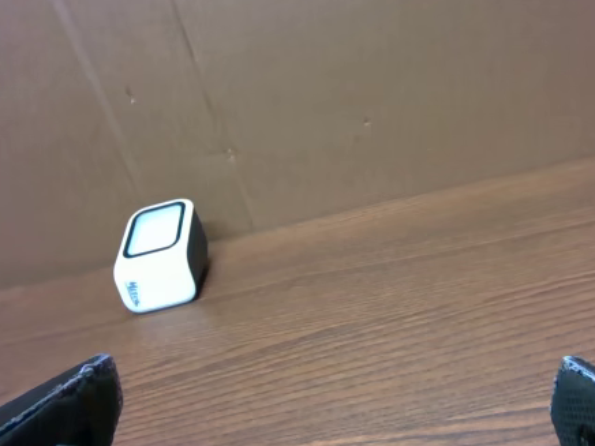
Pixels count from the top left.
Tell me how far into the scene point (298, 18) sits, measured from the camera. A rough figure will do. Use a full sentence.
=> The distance between the lens and point (298, 18) is 0.54 m.
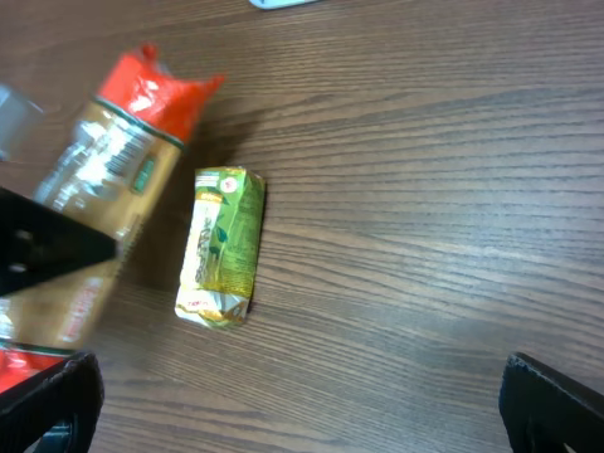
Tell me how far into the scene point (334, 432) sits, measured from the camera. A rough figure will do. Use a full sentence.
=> The distance between the lens and point (334, 432) is 0.32 m.
